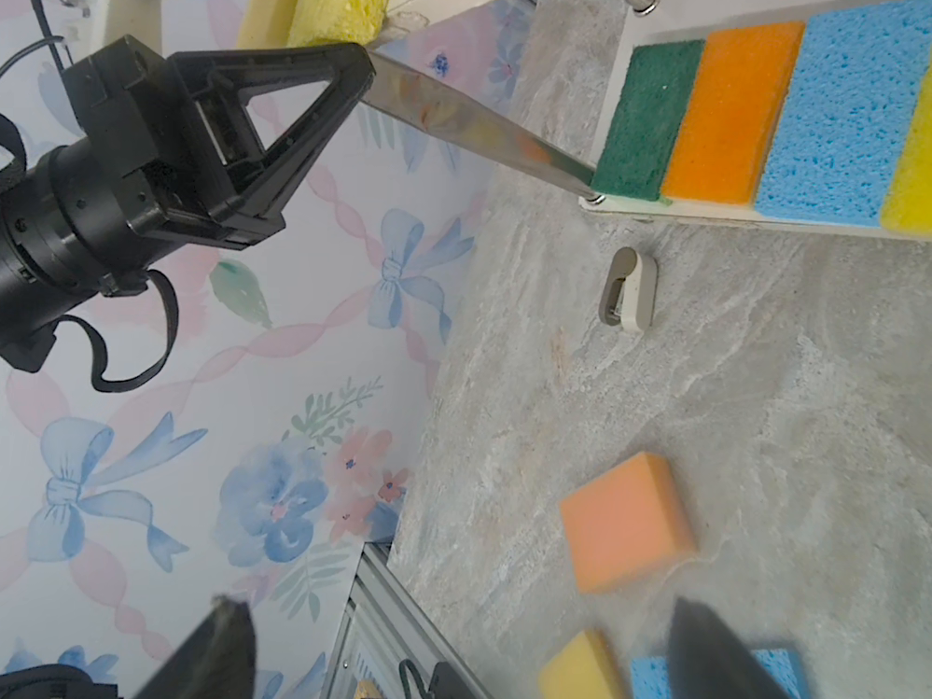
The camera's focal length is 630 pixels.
If you faced the camera, which of your ears, left or right, would be nearer to the blue sponge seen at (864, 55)?
Left.
As a diptych made by cutting this image in two, which panel shows the blue sponge, left or right?
Right.
